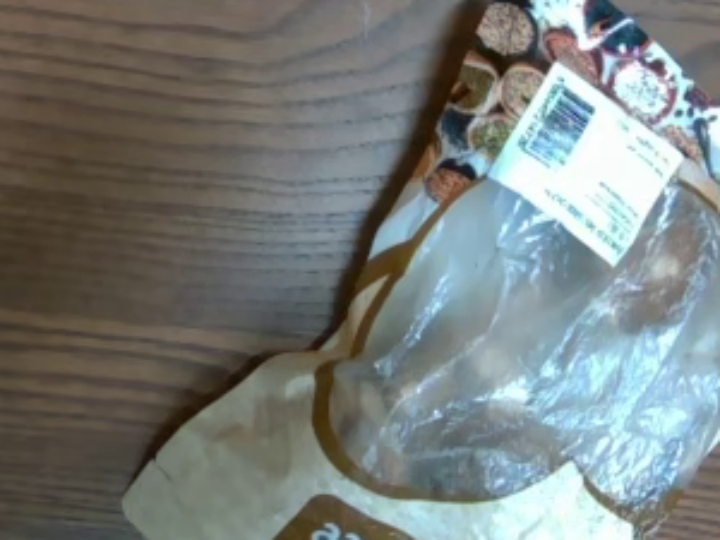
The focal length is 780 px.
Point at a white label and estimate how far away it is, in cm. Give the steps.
Location: (586, 162)
Endpoints: (523, 118), (649, 210)
Apparent size = √((649 - 523)² + (210 - 118)²) = 156 px
Actual size ≈ 4.4 cm
Depth = focal length × actual size / apparent size = 780 × 4.4 / 156 = 22.0 cm
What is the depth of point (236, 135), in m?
0.257
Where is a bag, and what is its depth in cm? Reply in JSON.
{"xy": [411, 498], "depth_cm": 22.2}
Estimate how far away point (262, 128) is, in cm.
25.8
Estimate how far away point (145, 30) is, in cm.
25.1
